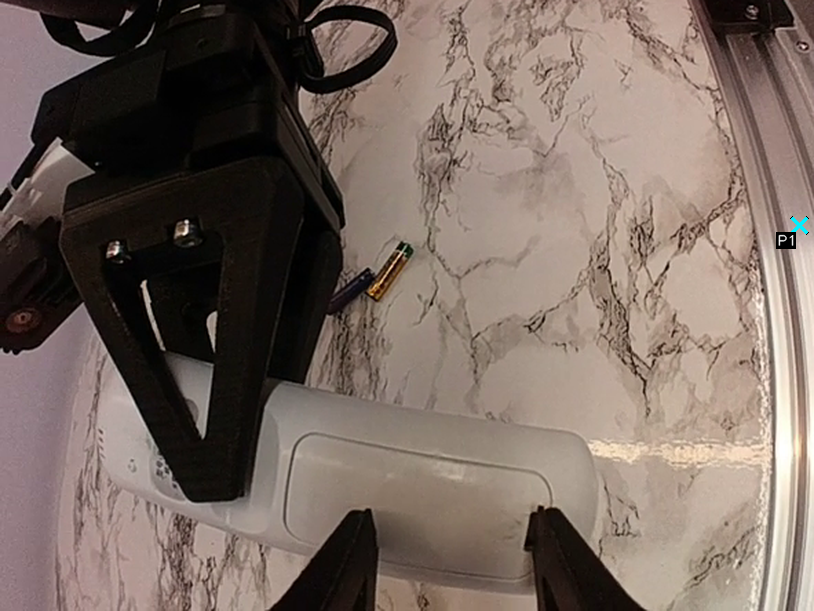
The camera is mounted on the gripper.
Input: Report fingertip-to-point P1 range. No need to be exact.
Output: About 24 centimeters.
